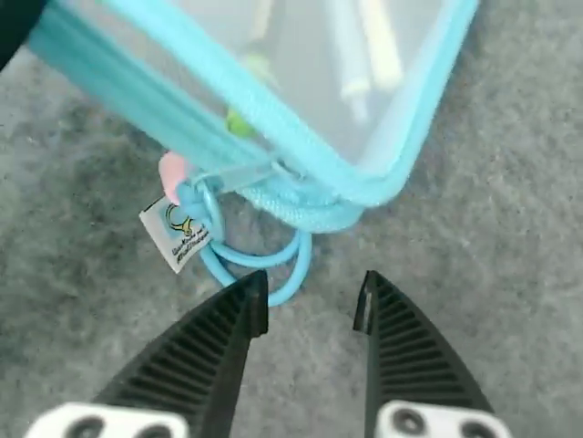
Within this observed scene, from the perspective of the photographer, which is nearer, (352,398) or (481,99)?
(352,398)

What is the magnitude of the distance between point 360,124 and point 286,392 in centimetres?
13.1

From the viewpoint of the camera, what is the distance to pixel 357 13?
0.211 metres

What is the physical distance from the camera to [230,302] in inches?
4.54

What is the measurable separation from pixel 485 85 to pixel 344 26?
8.1 centimetres

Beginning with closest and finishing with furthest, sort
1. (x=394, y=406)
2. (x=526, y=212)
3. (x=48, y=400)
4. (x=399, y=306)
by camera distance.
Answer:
(x=394, y=406)
(x=399, y=306)
(x=48, y=400)
(x=526, y=212)

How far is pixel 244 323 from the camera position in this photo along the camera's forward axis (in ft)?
0.377

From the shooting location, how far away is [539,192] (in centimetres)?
21.3

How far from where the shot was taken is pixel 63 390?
181 millimetres

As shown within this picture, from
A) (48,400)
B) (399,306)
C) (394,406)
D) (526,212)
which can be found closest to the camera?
(394,406)

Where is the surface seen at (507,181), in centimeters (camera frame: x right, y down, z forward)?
(10.7, -2.0, 21.2)

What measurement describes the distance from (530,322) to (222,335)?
16.8 centimetres

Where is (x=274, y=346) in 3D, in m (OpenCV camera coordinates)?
(-0.012, 0.059, 0.191)

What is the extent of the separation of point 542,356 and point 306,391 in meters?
0.117

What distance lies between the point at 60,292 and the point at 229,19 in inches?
6.27

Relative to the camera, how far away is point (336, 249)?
19.9 centimetres

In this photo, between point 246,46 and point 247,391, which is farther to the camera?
point 246,46

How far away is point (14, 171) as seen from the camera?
0.189m

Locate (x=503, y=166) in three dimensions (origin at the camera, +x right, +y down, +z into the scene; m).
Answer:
(0.105, -0.027, 0.213)

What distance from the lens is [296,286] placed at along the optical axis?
19.0 centimetres

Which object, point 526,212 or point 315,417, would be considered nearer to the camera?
point 315,417

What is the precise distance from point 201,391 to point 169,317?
0.363 ft

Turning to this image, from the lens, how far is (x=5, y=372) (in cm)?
18.0
